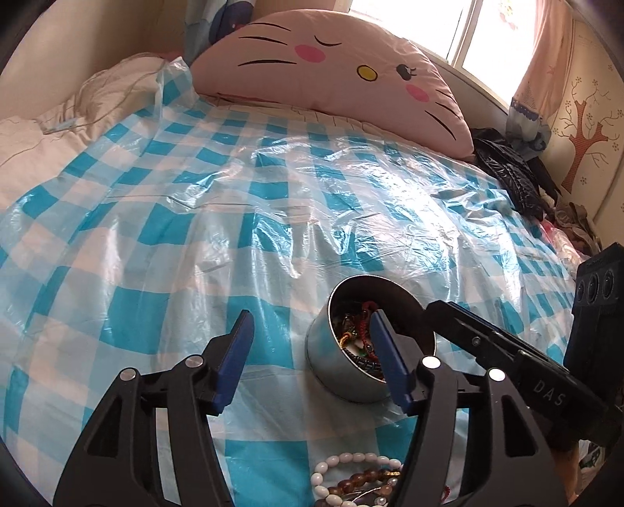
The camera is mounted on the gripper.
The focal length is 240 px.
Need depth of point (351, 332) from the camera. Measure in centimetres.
The depth is 19.0 centimetres.
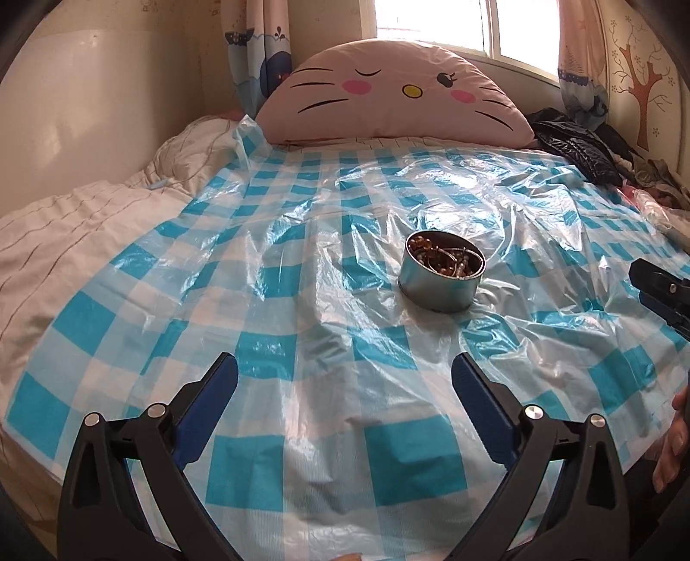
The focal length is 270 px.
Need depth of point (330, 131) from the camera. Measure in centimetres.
The depth is 83.6 centimetres.
